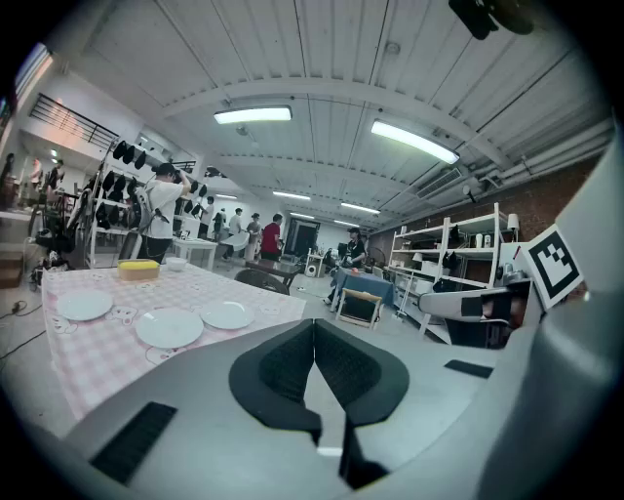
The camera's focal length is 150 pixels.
Prompt: What is the Euclidean distance between the point at (377, 166) and the point at (199, 139)? (Unit: metres)
Response: About 4.22 meters.

Prompt: Give the depth of the point at (377, 166) relative to the camera. (Unit: metres)
Response: About 2.82 meters.

Prompt: Please estimate how far the point at (208, 327) lies from the point at (206, 337). (Unit: metres)
Response: About 0.04 meters.

Prompt: How do the point at (272, 164) and the point at (430, 276) compare, which is closer to the camera?
Response: The point at (430, 276).

Prompt: Does the camera see the point at (199, 139) from a shorter distance than the point at (208, 327)? (yes/no)
Response: No.

Prompt: What is the true 3D distance from the point at (430, 276) to the point at (272, 164)? (Unit: metres)
Response: About 4.49 meters.

Prompt: Which is closer to where the photo was taken from, the point at (448, 220) or the point at (206, 337)?
Response: The point at (206, 337).

